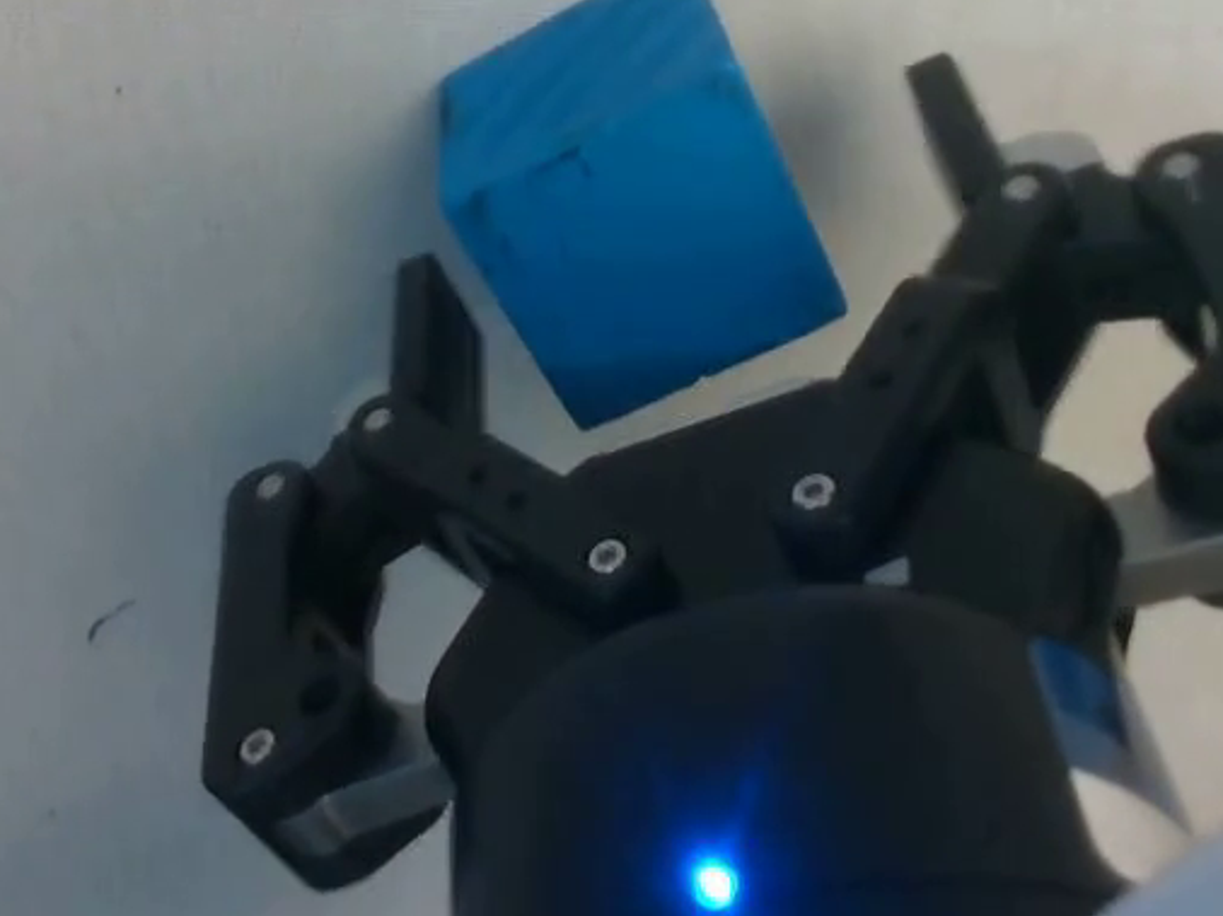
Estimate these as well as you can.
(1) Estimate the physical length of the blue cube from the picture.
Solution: 6.7 cm
